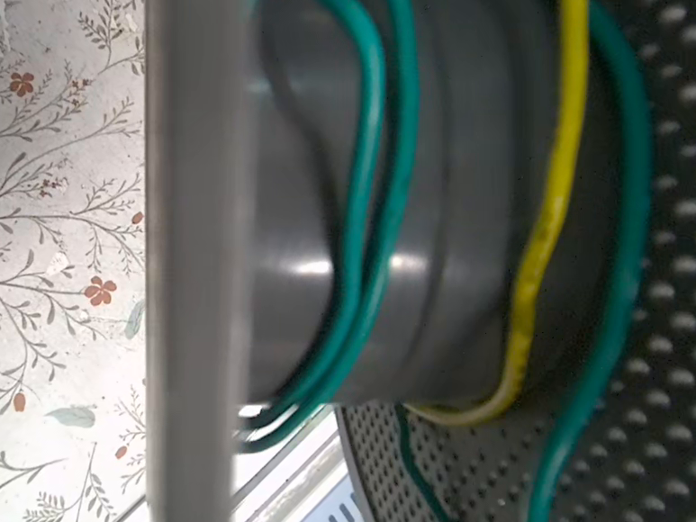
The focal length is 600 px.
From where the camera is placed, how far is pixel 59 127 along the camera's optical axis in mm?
329

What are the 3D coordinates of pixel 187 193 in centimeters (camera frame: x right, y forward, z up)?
(-1.3, 4.7, 0.5)

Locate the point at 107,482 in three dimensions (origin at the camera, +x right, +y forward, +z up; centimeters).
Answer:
(-14.6, 34.9, -12.9)

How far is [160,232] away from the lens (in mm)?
50

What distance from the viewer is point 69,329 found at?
0.334 meters

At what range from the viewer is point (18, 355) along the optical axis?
31.7 centimetres

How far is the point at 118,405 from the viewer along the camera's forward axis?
35.1cm

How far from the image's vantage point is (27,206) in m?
0.319

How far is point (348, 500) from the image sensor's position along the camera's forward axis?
0.445 metres

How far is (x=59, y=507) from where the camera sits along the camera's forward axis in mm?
332

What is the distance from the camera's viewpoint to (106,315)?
0.347 metres

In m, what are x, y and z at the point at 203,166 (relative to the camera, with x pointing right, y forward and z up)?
(-0.011, 0.047, 0.007)
